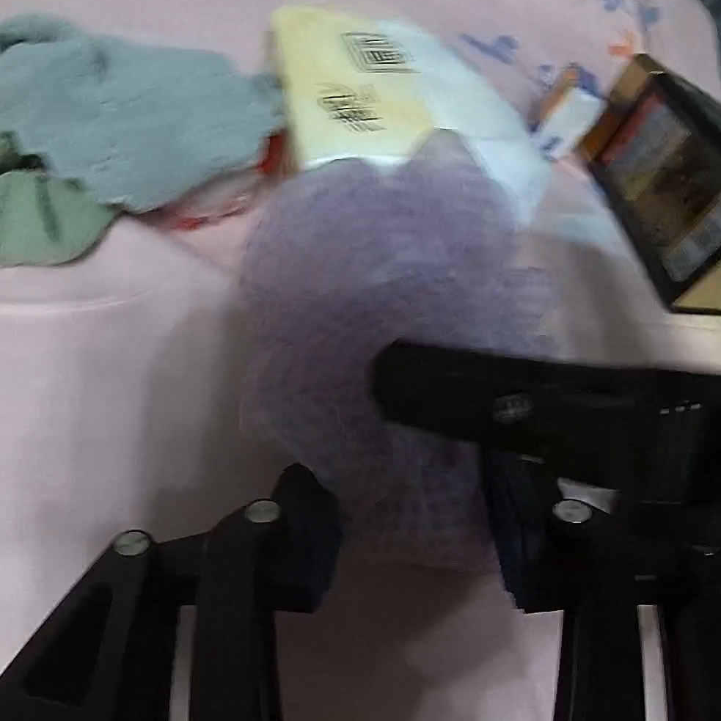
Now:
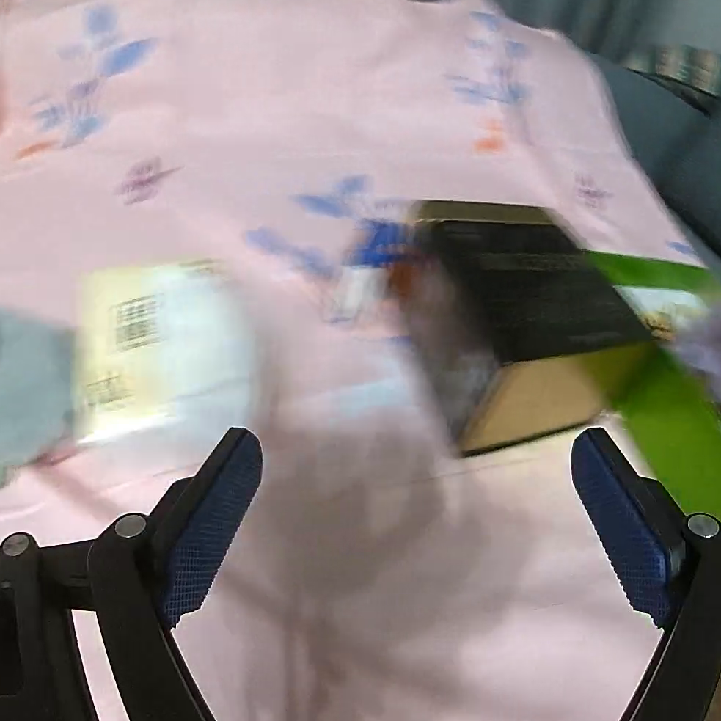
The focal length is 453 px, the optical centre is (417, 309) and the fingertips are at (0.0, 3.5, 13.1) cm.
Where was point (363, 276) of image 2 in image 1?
[584, 105]
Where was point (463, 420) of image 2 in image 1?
[693, 270]
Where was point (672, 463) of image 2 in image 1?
out of view
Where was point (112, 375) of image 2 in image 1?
[356, 93]
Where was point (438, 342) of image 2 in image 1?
[652, 192]
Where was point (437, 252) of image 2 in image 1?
[658, 101]
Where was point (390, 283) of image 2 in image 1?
[590, 127]
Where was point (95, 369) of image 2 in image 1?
[334, 80]
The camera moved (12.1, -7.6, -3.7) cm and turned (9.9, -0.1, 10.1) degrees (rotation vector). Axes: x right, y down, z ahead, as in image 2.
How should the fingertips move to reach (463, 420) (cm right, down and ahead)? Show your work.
Match in image 1: (693, 270)
Lens distortion: too large to triangulate
Depth by eye: about 25.0 cm
Right of the camera: about 2.6 cm
Down from the camera: about 6.3 cm
Offset = (right, down, depth) - fingertips = (2.6, 6.3, 25.0) - (0.0, 3.5, 13.1) = (2.6, 2.8, 11.9) cm
Between the fingers? no
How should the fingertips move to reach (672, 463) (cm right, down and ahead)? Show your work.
Match in image 1: out of view, so can't triangulate
Depth by eye: about 26.3 cm
Right of the camera: about 17.6 cm
Down from the camera: about 10.6 cm
Offset = (right, down, depth) - fingertips = (17.6, 10.6, 26.3) - (0.0, 3.5, 13.1) = (17.6, 7.1, 13.2) cm
Between the fingers? no
